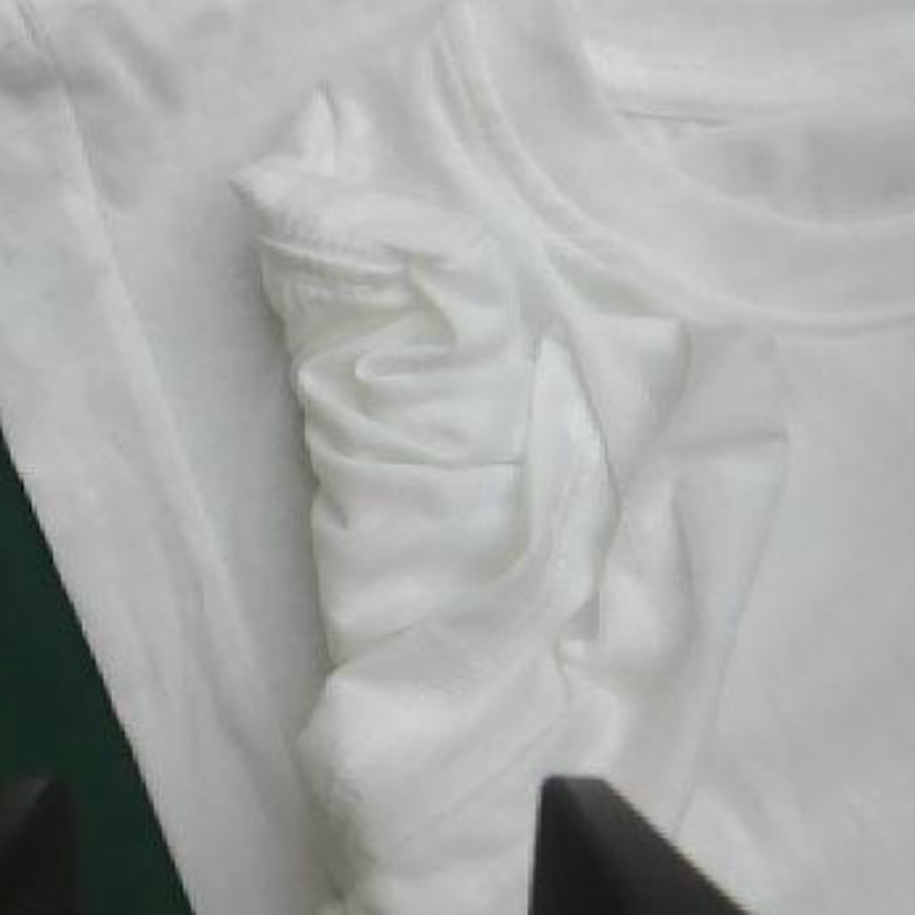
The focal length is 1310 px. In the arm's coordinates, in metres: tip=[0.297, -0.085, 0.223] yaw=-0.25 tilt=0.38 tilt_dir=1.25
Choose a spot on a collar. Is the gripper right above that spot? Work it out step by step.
Collar: pixel (791, 221)
Going straight down, the gripper lands at: (291, 695)
Gap right in the image ≈ 0.102 m
Gap up in the image ≈ 0.092 m
Image right, in the arm's axes = (cos(yaw), sin(yaw)) = (cos(-0.25), sin(-0.25)) = (0.969, -0.247)
Image up, in the arm's axes = (-sin(yaw), cos(yaw)) = (0.247, 0.969)
Move = gap right × image right + gap up × image up = 0.102 × (0.969, -0.247) + 0.092 × (0.247, 0.969) = (0.122, 0.064) m
Goal = tip + move = (0.297, -0.085) + (0.122, 0.064) = (0.419, -0.021) m
Distance to move = √(0.122² + 0.064²) = 0.138 m
Lined up (within 0.02 m)? 0.138 ≥ 0.02, so no
